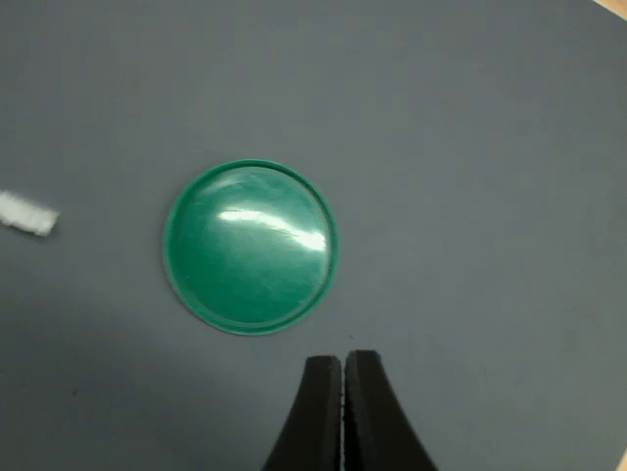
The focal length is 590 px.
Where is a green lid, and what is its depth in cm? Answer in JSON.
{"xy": [250, 246], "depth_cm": 30.0}
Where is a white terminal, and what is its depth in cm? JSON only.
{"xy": [26, 216], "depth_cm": 28.8}
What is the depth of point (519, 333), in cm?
30.7
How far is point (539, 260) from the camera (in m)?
0.310
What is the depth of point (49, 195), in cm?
29.7
